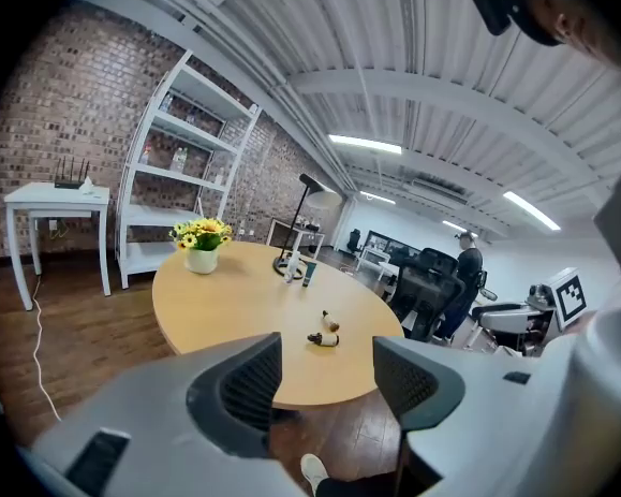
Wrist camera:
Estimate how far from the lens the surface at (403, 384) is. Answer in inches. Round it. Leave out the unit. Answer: 2
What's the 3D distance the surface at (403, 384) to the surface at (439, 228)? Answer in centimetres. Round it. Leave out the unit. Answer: 592
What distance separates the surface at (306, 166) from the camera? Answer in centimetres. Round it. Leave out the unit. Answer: 366
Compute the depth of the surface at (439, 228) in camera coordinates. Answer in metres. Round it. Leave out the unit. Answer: 4.28
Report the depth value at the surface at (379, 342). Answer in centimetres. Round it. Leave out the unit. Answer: 8
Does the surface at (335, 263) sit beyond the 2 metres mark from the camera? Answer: Yes.
